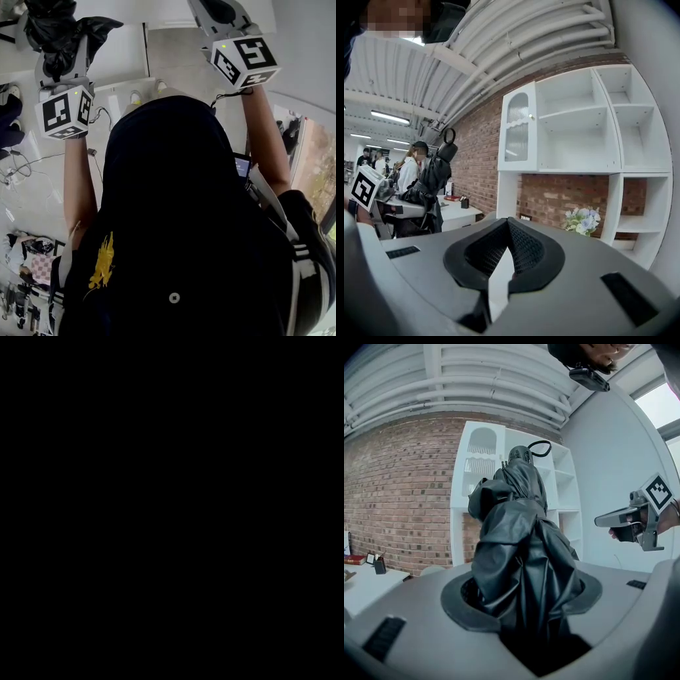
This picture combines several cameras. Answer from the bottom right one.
How far into the scene is the point at (602, 467), counting from the camera, in centimetres? Answer in JSON.
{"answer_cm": 74.5}
How far away does the point at (490, 469) sit from the point where this was shot, in centimetres? Answer in JSON.
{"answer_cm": 56.1}
Please tell me the depth of the point at (450, 429) as seen from the camera. In centimetres, please. Answer in JSON.
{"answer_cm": 77.7}
